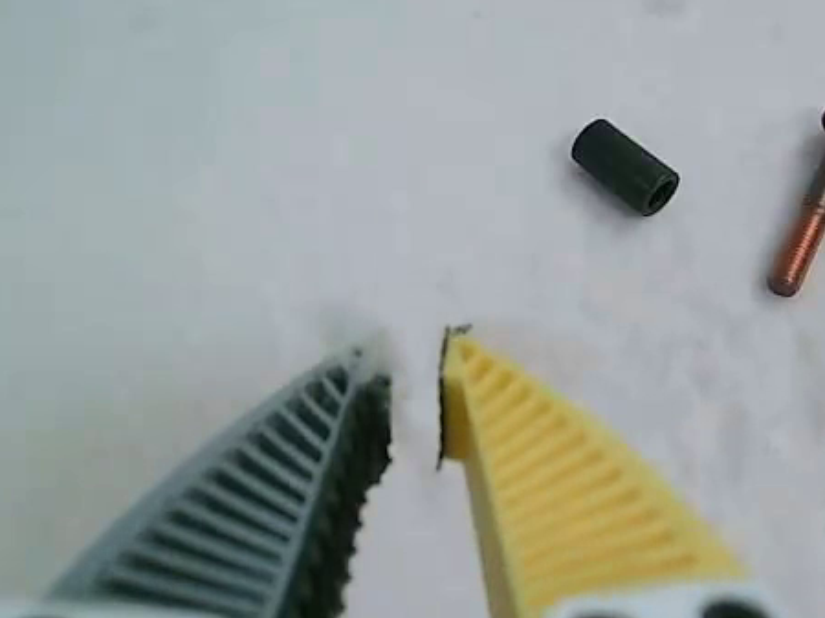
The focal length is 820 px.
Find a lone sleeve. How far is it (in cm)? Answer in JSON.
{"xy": [624, 167], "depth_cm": 28.1}
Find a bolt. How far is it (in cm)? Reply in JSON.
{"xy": [822, 197], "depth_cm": 26.9}
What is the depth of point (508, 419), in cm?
11.1
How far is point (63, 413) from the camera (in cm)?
27.6
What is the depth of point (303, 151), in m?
0.331
